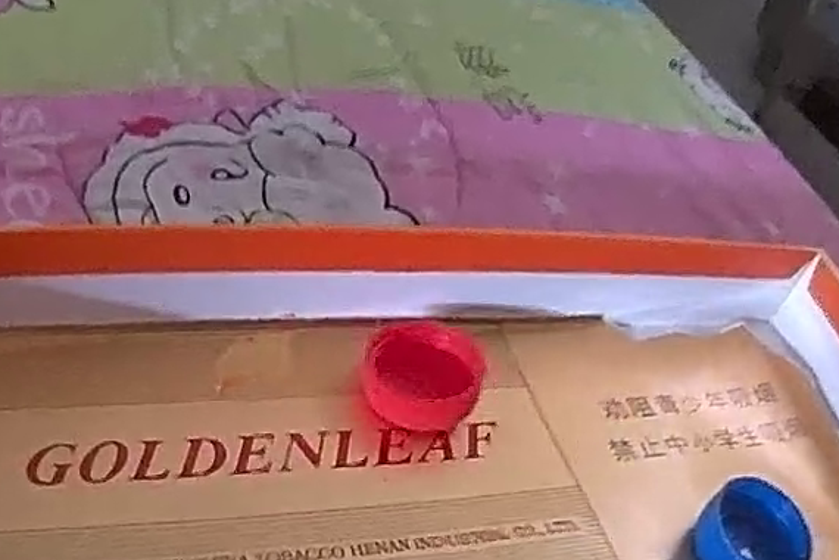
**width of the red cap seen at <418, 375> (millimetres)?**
32

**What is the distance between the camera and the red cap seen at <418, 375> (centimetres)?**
23.4

